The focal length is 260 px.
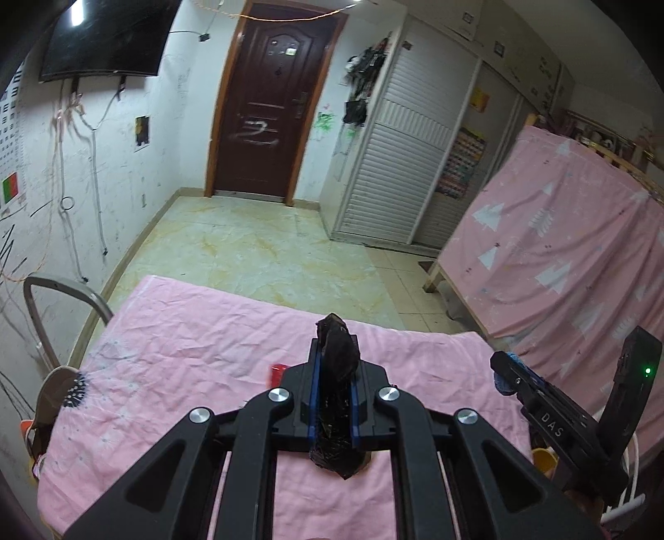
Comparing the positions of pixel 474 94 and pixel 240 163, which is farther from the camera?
pixel 240 163

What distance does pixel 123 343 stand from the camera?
0.695 feet

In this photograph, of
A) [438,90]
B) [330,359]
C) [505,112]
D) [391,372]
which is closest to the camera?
[330,359]

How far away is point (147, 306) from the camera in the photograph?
0.262 meters

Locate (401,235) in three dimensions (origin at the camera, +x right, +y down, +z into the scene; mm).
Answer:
(622, -437, 2259)

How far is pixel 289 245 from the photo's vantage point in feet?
6.290

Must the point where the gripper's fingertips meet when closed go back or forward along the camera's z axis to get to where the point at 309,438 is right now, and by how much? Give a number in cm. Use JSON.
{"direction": "back", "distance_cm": 6.9}

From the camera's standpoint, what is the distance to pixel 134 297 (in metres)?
0.265

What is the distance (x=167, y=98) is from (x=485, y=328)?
105.63 inches

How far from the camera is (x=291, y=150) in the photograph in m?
2.158

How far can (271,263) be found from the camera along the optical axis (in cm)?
168.0

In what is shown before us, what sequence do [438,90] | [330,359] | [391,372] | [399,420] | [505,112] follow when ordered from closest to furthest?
[399,420], [330,359], [391,372], [438,90], [505,112]

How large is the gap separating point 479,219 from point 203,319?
171.1 centimetres

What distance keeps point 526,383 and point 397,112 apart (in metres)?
1.933

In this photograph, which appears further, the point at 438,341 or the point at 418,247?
the point at 418,247

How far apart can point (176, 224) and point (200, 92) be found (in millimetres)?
1218

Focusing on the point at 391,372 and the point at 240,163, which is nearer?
the point at 391,372

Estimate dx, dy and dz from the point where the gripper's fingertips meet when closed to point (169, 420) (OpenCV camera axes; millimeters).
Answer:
(-152, 93, 46)

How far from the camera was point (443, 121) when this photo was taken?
1596mm

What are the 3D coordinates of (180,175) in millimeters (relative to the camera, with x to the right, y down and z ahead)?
(-1477, -1044, 1990)

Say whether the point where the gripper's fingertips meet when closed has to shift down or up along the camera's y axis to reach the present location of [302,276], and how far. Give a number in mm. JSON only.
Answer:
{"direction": "up", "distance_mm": 78}

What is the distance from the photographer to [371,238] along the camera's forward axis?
7.240 ft

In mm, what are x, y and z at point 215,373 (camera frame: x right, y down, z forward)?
(-123, 95, 236)

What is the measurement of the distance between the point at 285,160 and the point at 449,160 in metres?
1.511

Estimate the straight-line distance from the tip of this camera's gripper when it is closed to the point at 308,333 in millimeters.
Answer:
192

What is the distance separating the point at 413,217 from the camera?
2152 millimetres

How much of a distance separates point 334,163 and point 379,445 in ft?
7.692
